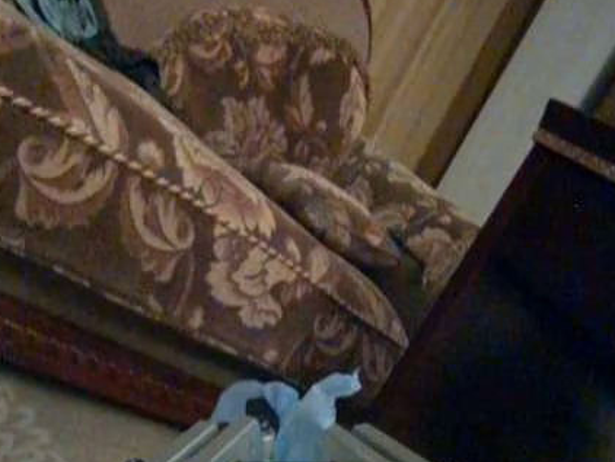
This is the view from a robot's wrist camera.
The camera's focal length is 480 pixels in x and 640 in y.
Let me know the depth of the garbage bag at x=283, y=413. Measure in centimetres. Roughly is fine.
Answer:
19 centimetres
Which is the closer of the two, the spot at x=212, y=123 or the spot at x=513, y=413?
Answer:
the spot at x=513, y=413
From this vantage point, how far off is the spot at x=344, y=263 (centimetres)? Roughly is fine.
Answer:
125 centimetres
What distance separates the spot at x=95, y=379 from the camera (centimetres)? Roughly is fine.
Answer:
86 centimetres
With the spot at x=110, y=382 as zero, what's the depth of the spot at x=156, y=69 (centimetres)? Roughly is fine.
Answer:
41 centimetres
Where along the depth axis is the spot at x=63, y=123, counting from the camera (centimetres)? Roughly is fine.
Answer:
64 centimetres
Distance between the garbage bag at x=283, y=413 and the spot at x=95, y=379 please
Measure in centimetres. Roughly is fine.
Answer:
80 centimetres
